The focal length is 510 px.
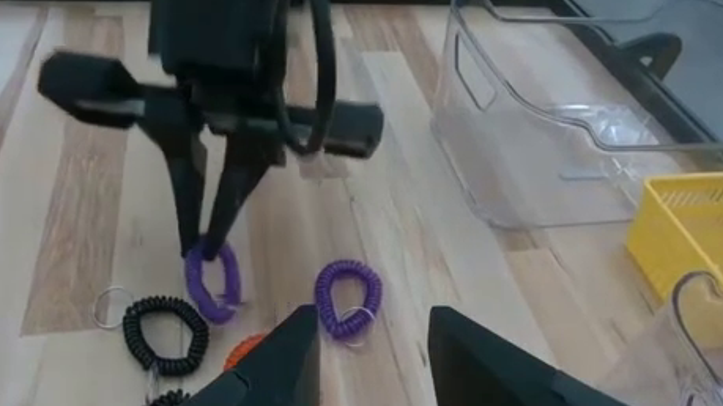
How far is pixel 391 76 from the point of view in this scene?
501mm

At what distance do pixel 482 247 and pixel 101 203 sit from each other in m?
0.264

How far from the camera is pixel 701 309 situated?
277mm

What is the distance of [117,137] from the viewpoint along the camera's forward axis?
15.21 inches

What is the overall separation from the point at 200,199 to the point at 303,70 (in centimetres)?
24.6

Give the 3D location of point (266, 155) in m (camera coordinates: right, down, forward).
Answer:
(-0.052, -0.026, 0.277)

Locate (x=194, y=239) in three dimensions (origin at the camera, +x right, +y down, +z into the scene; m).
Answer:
(-0.094, 0.021, 0.282)

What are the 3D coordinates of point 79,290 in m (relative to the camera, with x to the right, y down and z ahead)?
(-0.168, 0.052, 0.290)

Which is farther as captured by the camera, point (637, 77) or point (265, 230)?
point (637, 77)

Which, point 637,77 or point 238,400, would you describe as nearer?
point 238,400

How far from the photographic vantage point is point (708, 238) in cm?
39.6

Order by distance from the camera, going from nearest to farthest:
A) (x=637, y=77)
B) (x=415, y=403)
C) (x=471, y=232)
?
(x=415, y=403) → (x=471, y=232) → (x=637, y=77)

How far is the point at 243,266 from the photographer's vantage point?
0.321 metres

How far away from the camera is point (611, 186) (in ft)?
1.416

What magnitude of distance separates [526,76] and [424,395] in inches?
14.64

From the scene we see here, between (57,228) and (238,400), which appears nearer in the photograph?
(238,400)

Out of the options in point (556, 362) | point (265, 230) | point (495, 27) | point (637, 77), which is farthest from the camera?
point (495, 27)

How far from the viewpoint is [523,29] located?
0.611 m

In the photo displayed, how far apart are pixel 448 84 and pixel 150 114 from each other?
0.777 feet

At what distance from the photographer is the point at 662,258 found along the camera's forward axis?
0.344m

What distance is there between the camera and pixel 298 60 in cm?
49.9

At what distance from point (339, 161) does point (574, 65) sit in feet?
1.020

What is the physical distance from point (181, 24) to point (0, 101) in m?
0.271
